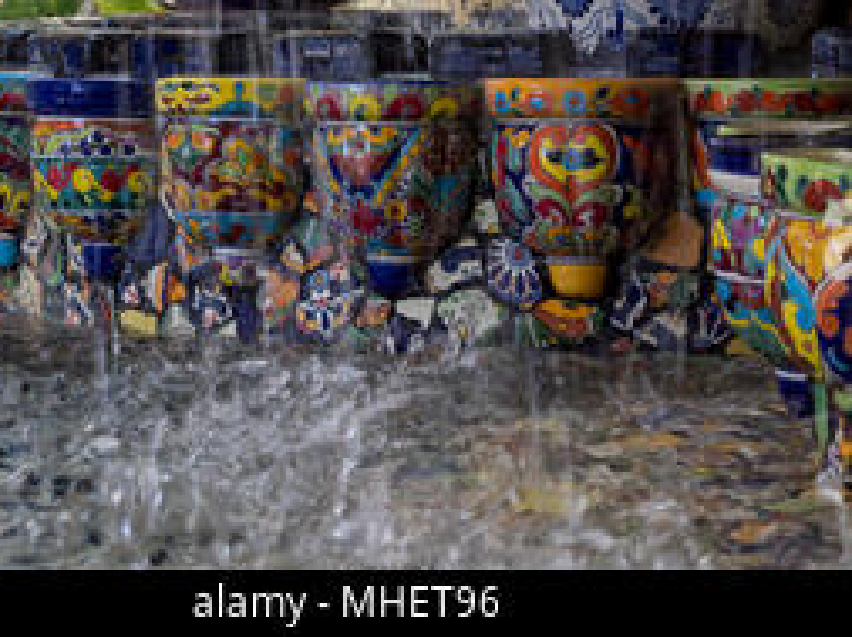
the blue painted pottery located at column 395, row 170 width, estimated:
0.2 meters.
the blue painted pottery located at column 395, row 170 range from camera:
3.6 meters.
